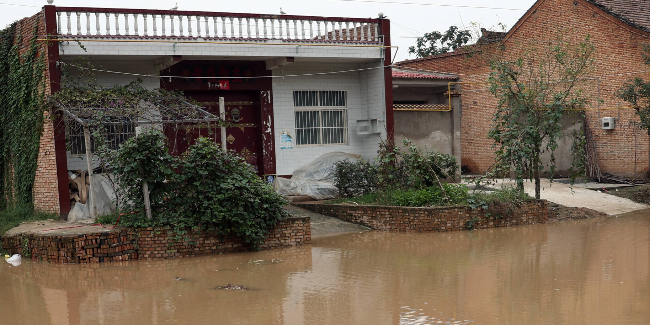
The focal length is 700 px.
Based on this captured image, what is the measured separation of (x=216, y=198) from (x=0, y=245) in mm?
4612

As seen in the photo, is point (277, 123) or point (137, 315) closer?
point (137, 315)

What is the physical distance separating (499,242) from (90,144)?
7.97 metres

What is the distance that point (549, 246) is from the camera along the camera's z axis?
12.0m

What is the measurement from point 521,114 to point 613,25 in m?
7.11

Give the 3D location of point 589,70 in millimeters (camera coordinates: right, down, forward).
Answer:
(8219, -2865, 22856)

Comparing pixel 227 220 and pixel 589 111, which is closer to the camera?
pixel 227 220

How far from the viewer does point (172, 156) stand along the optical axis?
12198 millimetres

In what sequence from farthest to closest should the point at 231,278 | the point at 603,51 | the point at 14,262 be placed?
the point at 603,51
the point at 14,262
the point at 231,278

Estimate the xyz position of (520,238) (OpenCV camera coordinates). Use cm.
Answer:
(355, 140, 1309)

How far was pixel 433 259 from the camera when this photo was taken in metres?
10.9

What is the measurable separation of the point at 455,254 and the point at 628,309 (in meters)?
4.16

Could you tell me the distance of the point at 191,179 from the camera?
12.0 m

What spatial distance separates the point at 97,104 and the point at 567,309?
965 cm

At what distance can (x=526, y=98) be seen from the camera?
16.4 metres

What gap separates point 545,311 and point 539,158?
10.9 m

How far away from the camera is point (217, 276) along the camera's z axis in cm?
987

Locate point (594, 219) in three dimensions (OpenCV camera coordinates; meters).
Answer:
(5.95, 1.28, 16.05)

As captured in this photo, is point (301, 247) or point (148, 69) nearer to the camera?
point (301, 247)

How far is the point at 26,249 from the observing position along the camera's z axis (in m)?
12.1

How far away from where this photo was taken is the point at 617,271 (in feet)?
31.2

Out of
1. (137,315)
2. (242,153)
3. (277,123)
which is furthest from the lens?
(277,123)

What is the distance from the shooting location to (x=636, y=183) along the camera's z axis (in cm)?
2098
